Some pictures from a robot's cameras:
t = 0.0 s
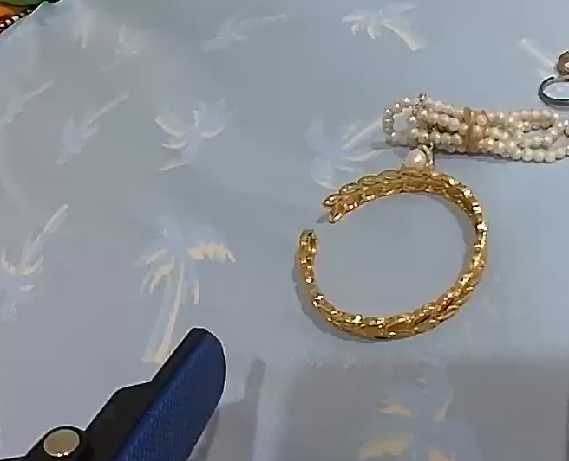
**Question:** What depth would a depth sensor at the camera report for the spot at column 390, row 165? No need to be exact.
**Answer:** 19 cm

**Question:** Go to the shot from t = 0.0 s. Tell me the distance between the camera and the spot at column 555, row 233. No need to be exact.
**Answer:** 15 cm

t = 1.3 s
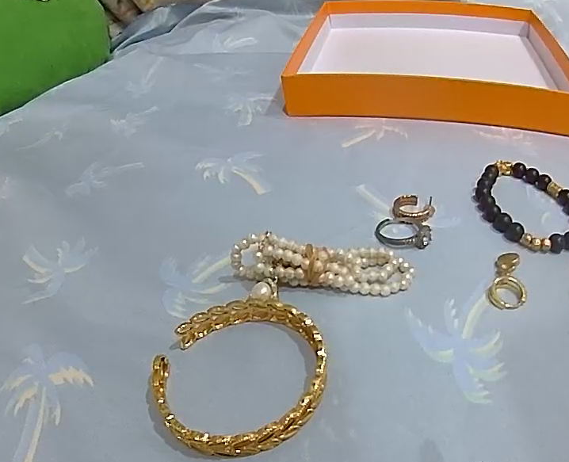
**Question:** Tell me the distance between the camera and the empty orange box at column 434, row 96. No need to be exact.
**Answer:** 29 cm

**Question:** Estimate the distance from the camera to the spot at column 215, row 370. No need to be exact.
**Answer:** 16 cm

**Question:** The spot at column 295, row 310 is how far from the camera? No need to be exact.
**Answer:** 17 cm

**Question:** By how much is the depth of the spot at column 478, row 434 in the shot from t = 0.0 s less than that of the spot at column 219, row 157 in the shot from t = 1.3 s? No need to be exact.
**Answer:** 17 cm

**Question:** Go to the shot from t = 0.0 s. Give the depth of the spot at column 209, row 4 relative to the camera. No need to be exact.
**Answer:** 33 cm

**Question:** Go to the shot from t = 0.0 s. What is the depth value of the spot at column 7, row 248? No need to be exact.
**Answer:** 23 cm

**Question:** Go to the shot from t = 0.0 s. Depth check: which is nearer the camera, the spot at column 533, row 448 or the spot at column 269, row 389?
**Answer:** the spot at column 533, row 448

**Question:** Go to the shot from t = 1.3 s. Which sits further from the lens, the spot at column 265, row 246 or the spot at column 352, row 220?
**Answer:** the spot at column 352, row 220

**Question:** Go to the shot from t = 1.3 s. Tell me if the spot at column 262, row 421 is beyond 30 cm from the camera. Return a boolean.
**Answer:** false

